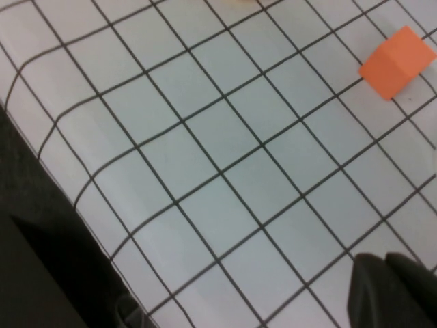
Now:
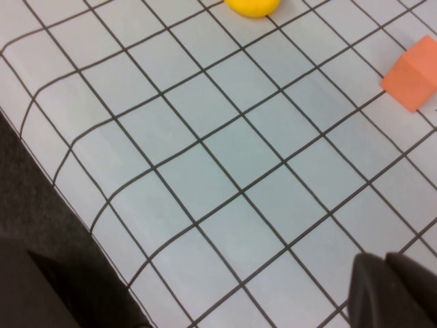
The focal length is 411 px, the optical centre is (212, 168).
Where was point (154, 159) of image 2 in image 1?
[137, 138]
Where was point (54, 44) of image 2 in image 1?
[39, 17]
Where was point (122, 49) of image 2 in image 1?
[108, 24]
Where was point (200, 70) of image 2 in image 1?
[185, 49]
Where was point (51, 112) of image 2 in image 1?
[36, 87]
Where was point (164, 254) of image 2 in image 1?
[145, 231]
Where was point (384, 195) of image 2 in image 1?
[355, 180]
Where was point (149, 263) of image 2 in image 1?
[130, 238]
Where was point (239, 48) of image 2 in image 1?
[224, 28]
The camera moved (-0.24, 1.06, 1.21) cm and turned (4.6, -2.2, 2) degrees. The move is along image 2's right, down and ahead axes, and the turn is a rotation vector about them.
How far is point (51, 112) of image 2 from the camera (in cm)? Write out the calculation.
In image 1: (36, 87)
Lens distortion: small
Corrected for the turn = (36, 87) rotated by (-4.6, 2.2, -2) degrees = (54, 128)
Parallax in y = 128 − 112 = 16 px
Pixels from centre = 128 − 168 = -40 px
Depth = (focal length × move down − pixels from centre × move ahead) / parallax = (411 × 1.06 − (-40) × 1.21) / 16 = (435.66 − (-48.4)) / 16 = 484.06 / 16 = 30.3 cm
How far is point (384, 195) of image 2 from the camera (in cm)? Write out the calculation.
In image 1: (355, 180)
Lens distortion: small
Corrected for the turn = (355, 180) rotated by (-4.6, 2.2, -2) degrees = (375, 208)
Parallax in y = 208 − 195 = 13 px
Pixels from centre = 208 − 168 = 40 px
Depth = (focal length × move down − pixels from centre × move ahead) / parallax = (411 × 1.06 − 40 × 1.21) / 13 = (435.66 − 48.4) / 13 = 387.26 / 13 = 29.8 cm
